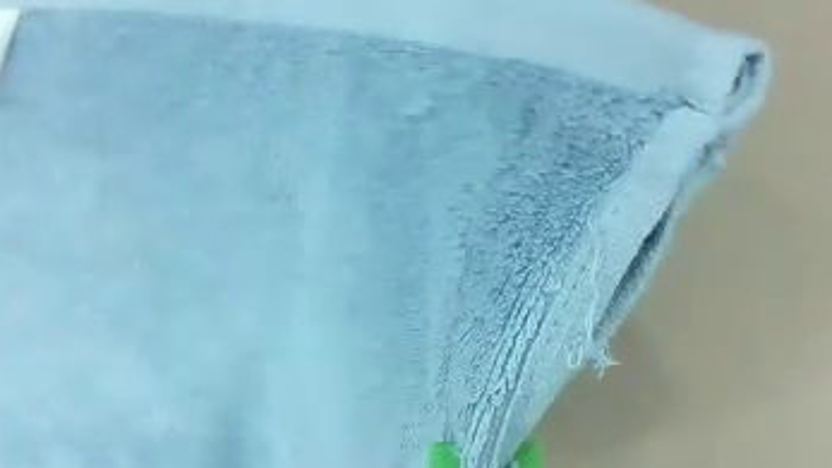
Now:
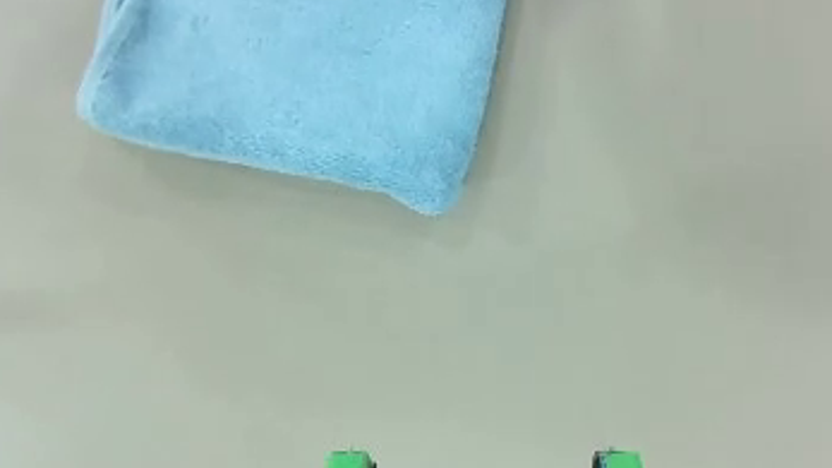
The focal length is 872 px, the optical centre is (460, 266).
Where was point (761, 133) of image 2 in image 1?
out of view
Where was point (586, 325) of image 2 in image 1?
out of view
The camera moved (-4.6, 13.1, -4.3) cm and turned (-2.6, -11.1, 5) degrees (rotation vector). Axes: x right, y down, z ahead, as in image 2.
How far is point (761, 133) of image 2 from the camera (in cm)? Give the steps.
In image 1: out of view, so can't triangulate
Depth by eye ≈ 33.7 cm
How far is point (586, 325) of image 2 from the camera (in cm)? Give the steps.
In image 1: out of view, so can't triangulate
Depth by eye ≈ 36.7 cm
